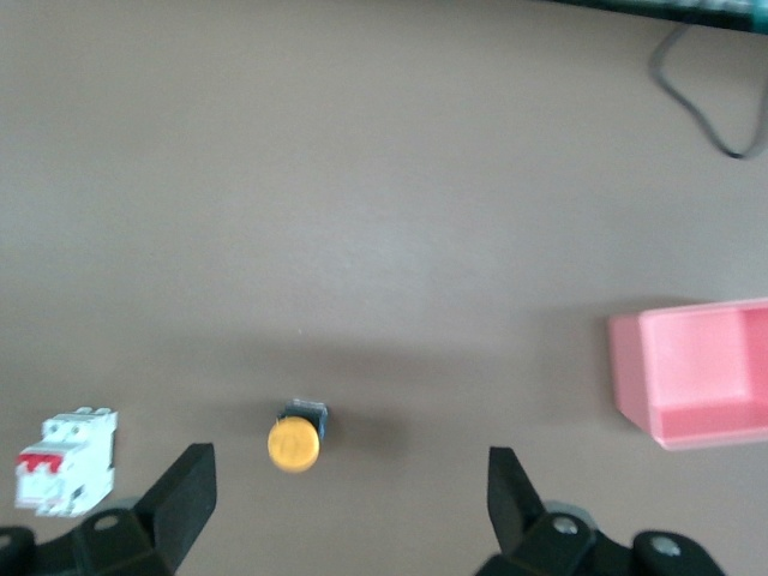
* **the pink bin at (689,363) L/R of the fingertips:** right
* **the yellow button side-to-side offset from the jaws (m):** 0.05 left
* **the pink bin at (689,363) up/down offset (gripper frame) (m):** 0.04 down
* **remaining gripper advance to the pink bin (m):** 0.28
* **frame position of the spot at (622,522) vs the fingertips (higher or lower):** lower
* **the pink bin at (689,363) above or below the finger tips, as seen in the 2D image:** above
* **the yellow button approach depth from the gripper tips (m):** 0.17
